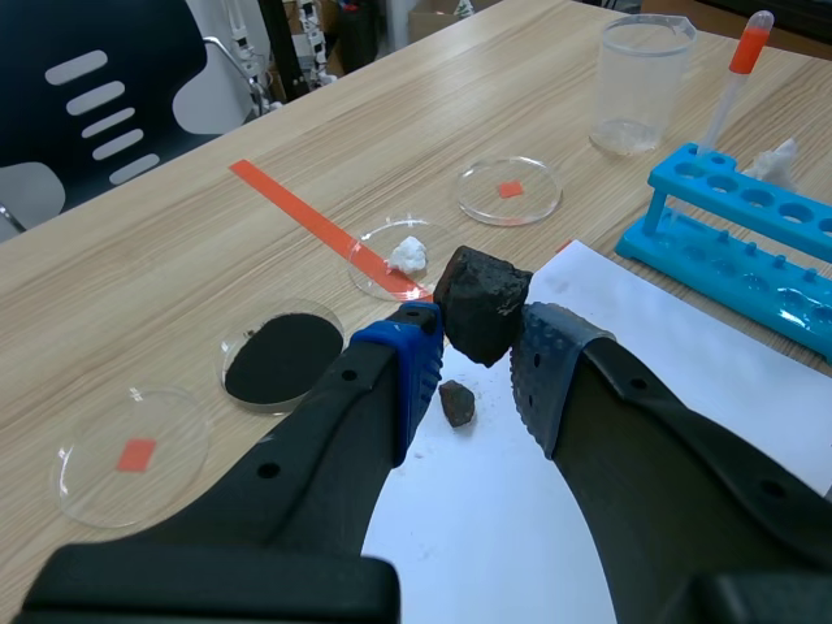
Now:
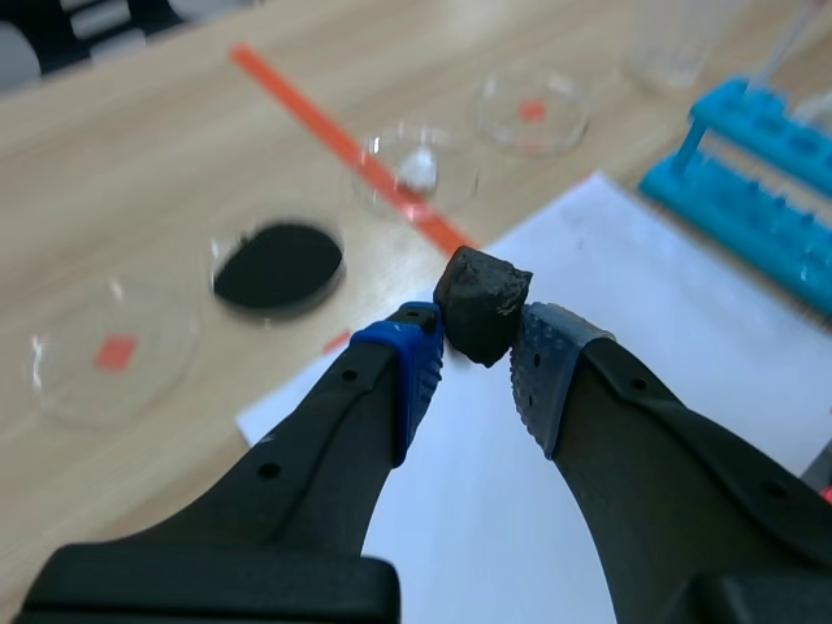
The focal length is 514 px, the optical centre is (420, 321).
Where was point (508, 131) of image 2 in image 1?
[489, 210]
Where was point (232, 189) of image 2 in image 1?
[238, 289]
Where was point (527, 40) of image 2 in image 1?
[498, 127]
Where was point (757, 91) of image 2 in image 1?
[707, 153]
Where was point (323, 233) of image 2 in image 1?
[325, 321]
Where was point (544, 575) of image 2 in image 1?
out of view
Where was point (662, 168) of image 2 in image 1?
[635, 227]
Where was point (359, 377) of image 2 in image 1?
on the gripper
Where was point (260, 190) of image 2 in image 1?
[264, 288]
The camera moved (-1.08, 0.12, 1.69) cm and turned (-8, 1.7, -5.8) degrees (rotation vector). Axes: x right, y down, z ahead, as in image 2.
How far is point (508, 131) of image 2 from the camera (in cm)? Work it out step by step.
In image 1: (489, 210)
Lens distortion: small
With the camera's turn undone = (489, 210) rotated by (8, -1.7, 5.8) degrees = (491, 140)
Parallax in x = 491 − 508 = -17 px
Pixels from centre = 491 − 420 = 71 px
Depth = (focal length × move right − pixels from centre × move ahead) ÷ parallax = (514 × (-1.08) − 71 × 1.69) ÷ (-17) = (-555.12 − 119.99) ÷ (-17) = -675.11 ÷ (-17) = 39.7 cm
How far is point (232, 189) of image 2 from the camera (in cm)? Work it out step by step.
In image 1: (238, 289)
Lens distortion: small
With the camera's turn undone = (238, 289) rotated by (8, -1.7, 5.8) degrees = (225, 195)
Parallax in x = 225 − 232 = -7 px, too small to triangulate
Depth ≈ 36.0 cm
